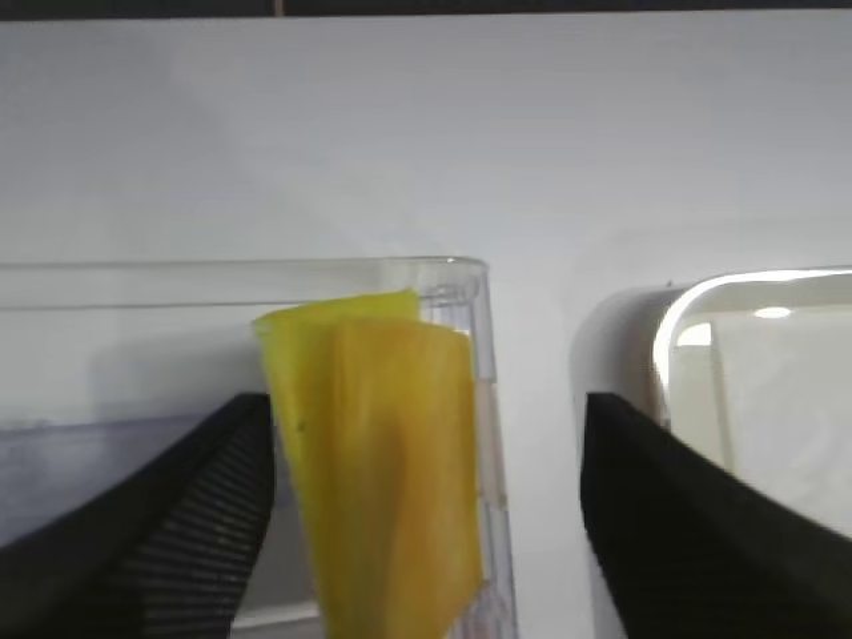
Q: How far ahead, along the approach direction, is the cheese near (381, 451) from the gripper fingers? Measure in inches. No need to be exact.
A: 1 in
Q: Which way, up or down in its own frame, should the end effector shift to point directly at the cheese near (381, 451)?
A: down
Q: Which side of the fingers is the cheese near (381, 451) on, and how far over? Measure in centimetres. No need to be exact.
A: left: 1 cm
